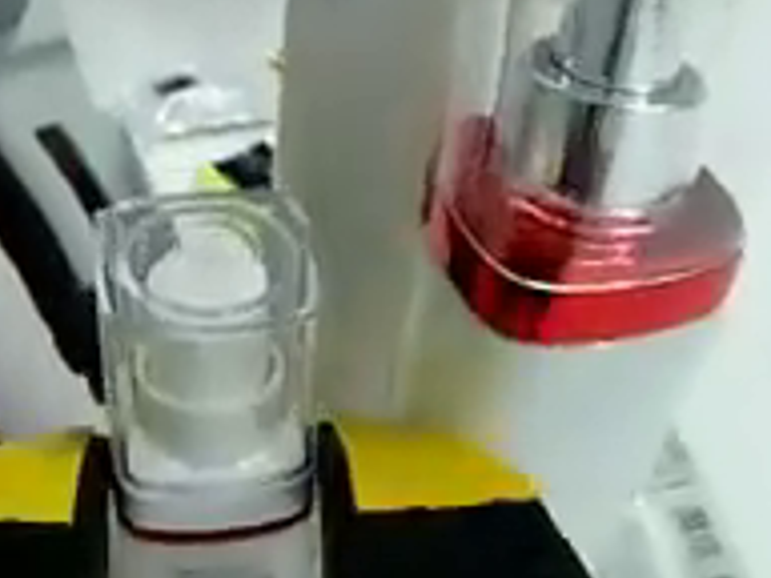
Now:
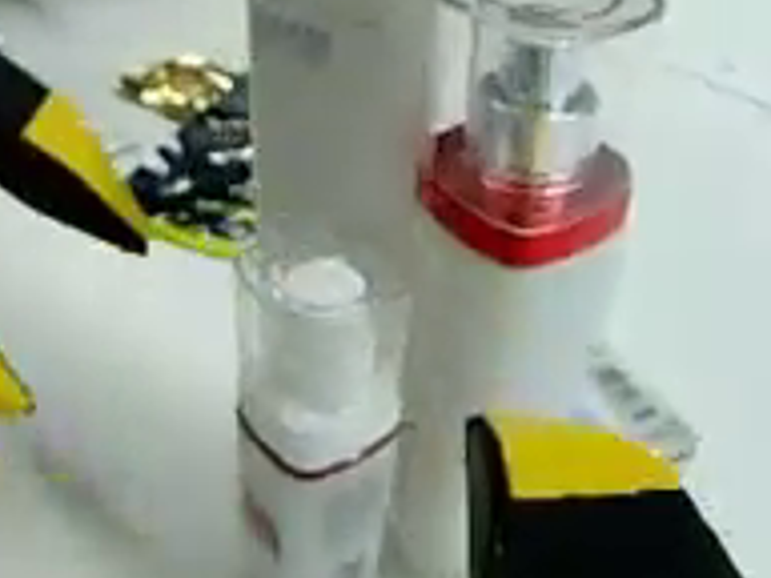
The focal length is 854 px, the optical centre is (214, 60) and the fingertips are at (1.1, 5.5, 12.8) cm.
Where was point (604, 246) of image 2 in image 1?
[687, 330]
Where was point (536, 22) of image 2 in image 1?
out of view
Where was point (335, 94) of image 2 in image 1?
[363, 54]
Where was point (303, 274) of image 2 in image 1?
[178, 263]
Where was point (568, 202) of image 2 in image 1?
[637, 251]
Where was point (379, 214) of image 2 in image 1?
[381, 238]
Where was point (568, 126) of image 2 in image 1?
[649, 124]
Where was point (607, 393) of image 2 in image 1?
[683, 543]
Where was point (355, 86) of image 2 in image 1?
[386, 43]
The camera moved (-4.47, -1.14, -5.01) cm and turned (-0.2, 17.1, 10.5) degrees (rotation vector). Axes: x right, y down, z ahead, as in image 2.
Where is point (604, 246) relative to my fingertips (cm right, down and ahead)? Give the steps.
Same point in image 1: (687, 330)
Lens distortion: significant, but it mostly cancels in the depth
Corrected for the turn = (687, 330) rotated by (0.2, -17.1, -10.5) degrees = (429, 238)
Parallax in x = 429 - 604 = -175 px
Pixels from centre = 429 - 214 = 215 px
Depth = (focal length * move right - pixels from centre * move ahead) / parallax = (854 * (-4.47) - 215 * (-5.01)) / (-175) = (-3817.38 - (-1077.15)) / (-175) = -2740.23 / (-175) = 15.7 cm
Right of the camera ~ 7.9 cm
Down from the camera ~ 3.8 cm
Offset = (right, down, depth) - fingertips = (7.9, 3.8, 15.7) - (1.1, 5.5, 12.8) = (6.8, -1.7, 2.9) cm
Between the fingers? no
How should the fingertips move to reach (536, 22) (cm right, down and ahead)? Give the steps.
Same point in image 1: out of view, so can't triangulate
Depth ~ 14.5 cm
Right of the camera ~ 5.8 cm
Down from the camera ~ -0.7 cm
Offset = (right, down, depth) - fingertips = (5.8, -0.7, 14.5) - (1.1, 5.5, 12.8) = (4.7, -6.2, 1.7) cm
Between the fingers? no
